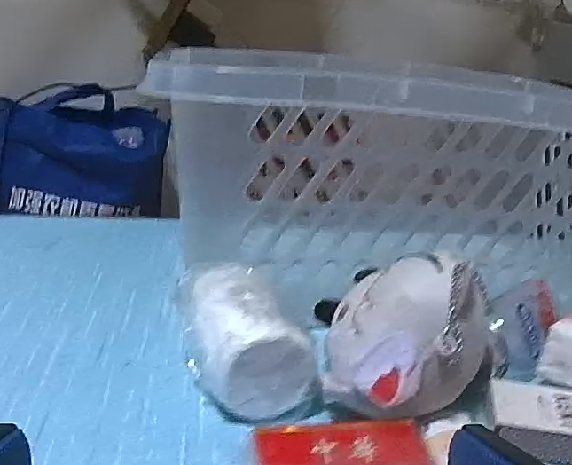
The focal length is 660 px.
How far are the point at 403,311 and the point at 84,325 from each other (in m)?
0.165

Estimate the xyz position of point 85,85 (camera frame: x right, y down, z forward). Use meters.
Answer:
(-0.289, -0.218, 0.927)

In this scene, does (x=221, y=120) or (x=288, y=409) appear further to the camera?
(x=221, y=120)

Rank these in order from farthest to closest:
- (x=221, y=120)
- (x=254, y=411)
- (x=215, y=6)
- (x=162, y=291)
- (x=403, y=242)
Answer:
(x=215, y=6)
(x=162, y=291)
(x=403, y=242)
(x=221, y=120)
(x=254, y=411)

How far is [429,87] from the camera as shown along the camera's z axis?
0.877 ft

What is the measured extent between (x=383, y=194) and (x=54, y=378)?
161 millimetres

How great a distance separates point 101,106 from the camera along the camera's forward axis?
94.2 cm

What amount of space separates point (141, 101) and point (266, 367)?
2.673 ft

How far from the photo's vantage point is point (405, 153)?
0.920 feet

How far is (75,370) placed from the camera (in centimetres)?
26.8

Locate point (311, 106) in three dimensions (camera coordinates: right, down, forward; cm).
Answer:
(1.0, -5.0, 26.1)

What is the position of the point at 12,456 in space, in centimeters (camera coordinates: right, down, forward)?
(-5.3, 4.4, 11.7)

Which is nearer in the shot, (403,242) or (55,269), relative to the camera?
(403,242)

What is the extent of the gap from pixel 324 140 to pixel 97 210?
637 millimetres

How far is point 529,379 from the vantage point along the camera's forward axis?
0.890 ft

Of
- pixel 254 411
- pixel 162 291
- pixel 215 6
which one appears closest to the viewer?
pixel 254 411

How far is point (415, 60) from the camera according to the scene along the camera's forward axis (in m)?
1.189

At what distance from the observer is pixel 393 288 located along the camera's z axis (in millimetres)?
227

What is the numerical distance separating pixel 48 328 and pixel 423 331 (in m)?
0.181

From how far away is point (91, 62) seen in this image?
0.935m

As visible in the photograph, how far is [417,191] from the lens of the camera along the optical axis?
0.291 metres

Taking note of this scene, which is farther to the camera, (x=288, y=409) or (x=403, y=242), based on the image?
(x=403, y=242)

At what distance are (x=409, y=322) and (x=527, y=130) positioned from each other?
0.404ft
